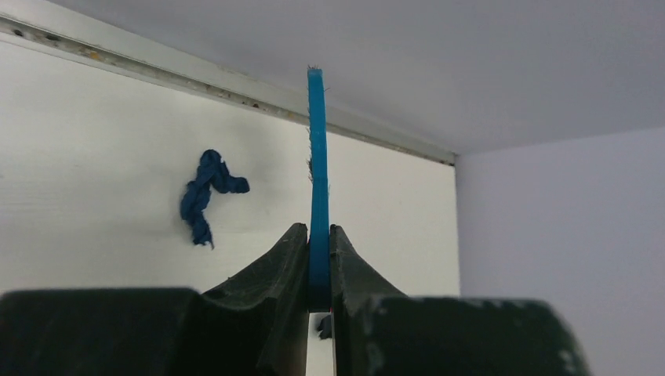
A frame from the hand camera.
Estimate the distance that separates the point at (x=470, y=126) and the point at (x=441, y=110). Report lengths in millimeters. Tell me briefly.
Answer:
Approximately 95 mm.
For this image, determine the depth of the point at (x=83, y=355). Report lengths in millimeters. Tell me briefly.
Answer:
Its depth is about 30 mm.
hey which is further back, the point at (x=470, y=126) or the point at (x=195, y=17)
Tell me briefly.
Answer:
The point at (x=470, y=126) is more distant.
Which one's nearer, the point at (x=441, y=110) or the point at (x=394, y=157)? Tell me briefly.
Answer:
That's the point at (x=441, y=110).
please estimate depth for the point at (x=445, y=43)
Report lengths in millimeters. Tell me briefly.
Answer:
Close to 247 mm.
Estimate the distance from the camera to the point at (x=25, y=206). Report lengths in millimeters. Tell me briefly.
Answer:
189 mm, roughly.
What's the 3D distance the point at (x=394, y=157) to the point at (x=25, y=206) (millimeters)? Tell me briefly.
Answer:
Somewhere around 399 mm.
